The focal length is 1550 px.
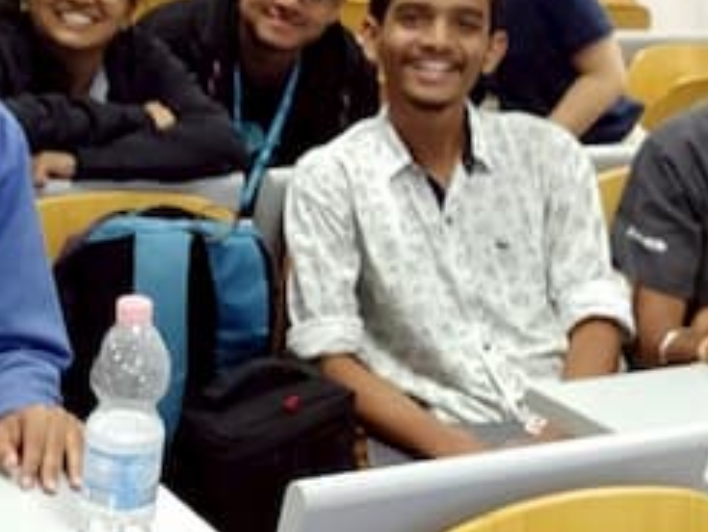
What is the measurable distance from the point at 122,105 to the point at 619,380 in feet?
3.43

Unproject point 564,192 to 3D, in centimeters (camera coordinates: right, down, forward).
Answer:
(33, -12, 252)

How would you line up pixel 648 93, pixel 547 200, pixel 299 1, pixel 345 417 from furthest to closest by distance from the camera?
pixel 648 93
pixel 299 1
pixel 547 200
pixel 345 417

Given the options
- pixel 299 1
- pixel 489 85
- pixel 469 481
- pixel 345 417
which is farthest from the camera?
pixel 489 85

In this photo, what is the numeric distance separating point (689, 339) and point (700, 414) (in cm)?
33

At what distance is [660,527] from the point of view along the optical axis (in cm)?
162

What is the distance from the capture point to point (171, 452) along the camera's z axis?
2.06 m

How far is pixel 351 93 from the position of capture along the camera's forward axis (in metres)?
3.18

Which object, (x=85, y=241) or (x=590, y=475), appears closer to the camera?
(x=590, y=475)

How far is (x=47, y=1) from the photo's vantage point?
278cm

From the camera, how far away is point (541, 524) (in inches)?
60.0

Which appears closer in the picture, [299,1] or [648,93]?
[299,1]

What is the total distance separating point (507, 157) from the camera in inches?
97.4

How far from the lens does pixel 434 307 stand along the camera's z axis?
236 centimetres

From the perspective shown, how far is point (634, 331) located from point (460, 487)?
105 cm

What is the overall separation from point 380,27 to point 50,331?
2.73 ft

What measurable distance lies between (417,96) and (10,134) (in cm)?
71

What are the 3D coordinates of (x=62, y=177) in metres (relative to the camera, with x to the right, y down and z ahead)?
(-0.49, -0.15, 2.56)

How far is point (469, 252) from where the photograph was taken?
2421mm

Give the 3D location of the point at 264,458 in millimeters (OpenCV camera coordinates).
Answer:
(-114, 243, 1967)

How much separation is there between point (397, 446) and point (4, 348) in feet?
2.00

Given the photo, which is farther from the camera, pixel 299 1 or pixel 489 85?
pixel 489 85

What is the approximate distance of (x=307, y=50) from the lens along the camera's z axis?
3138 millimetres
